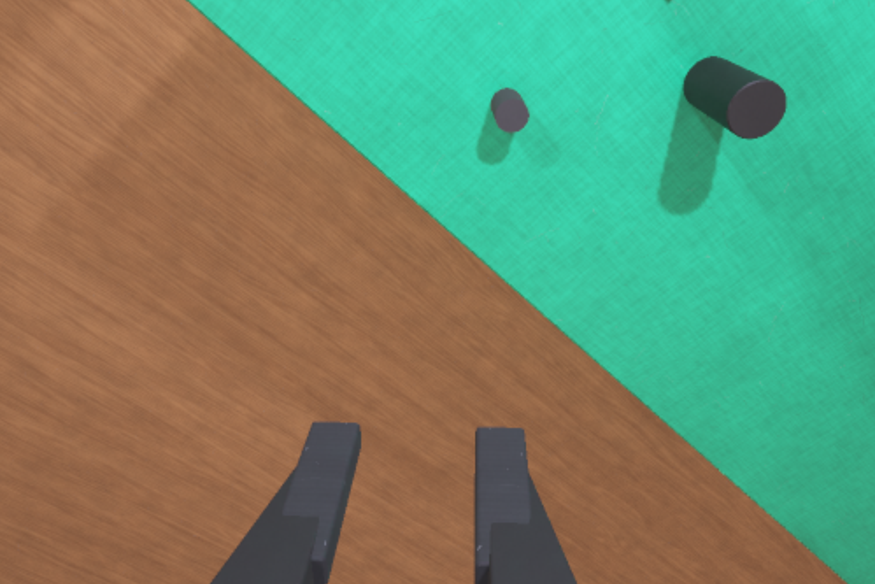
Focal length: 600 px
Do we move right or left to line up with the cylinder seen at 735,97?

right

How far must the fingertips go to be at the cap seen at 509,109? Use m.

0.250

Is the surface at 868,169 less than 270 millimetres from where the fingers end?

no

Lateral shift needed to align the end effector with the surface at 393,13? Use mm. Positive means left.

36

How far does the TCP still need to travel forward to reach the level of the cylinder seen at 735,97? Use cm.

22.0

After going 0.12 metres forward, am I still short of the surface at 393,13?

yes

